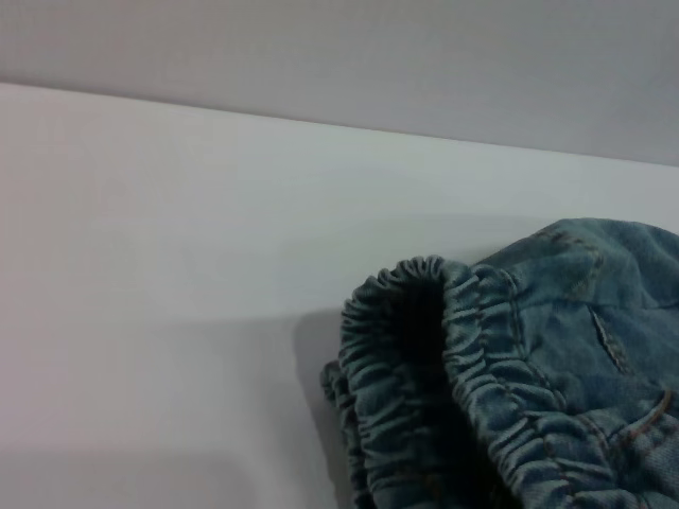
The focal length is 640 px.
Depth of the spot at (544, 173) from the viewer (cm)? roughly 42.7 centimeters
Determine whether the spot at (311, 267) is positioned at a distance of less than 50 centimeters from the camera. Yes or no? yes
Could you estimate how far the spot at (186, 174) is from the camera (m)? roughly 0.312 meters
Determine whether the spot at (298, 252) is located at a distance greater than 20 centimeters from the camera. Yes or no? yes
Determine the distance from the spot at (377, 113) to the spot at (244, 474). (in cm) roughly 23.2 centimeters
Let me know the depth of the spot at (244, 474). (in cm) roughly 22.2 centimeters
